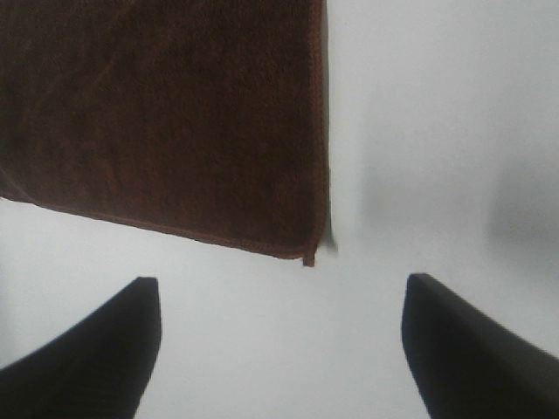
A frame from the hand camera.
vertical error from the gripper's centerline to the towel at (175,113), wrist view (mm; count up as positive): +30
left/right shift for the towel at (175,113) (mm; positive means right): -52
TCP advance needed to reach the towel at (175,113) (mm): 130
